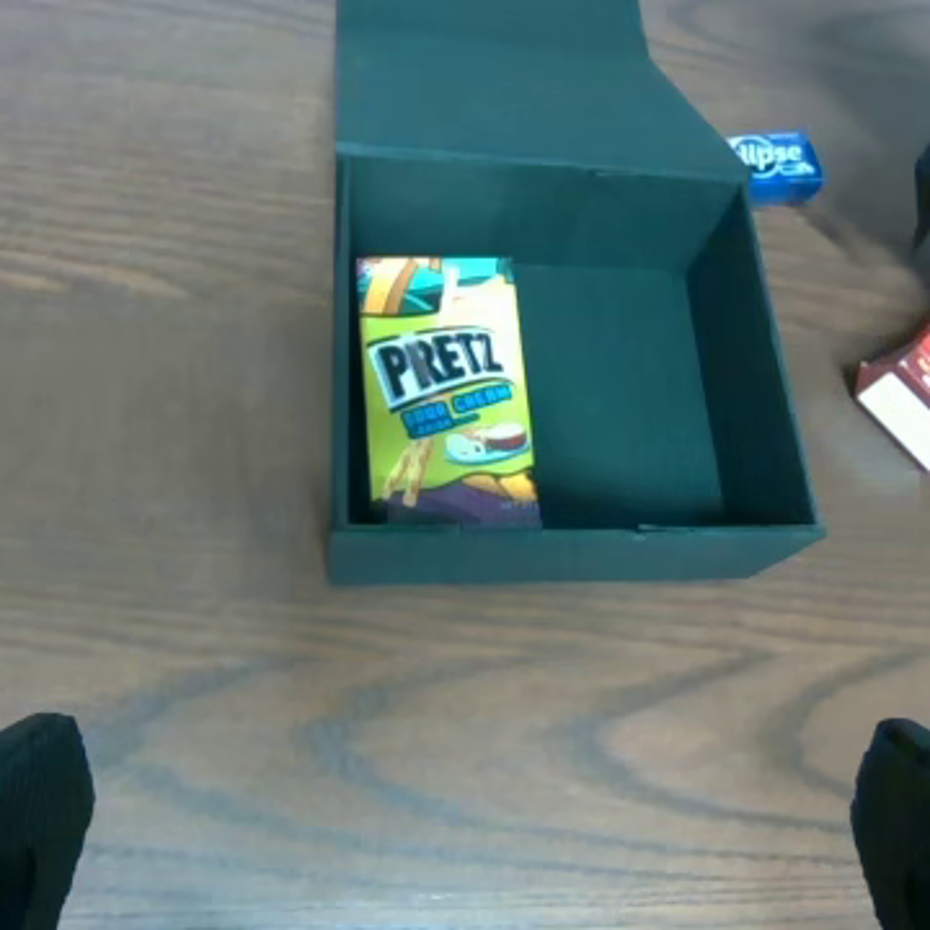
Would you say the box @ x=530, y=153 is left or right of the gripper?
right
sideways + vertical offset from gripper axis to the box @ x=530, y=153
right 0.030 metres / up 0.031 metres
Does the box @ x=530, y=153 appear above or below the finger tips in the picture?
above
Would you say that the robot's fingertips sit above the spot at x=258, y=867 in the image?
yes
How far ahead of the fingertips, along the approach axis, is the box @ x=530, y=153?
0.346 metres
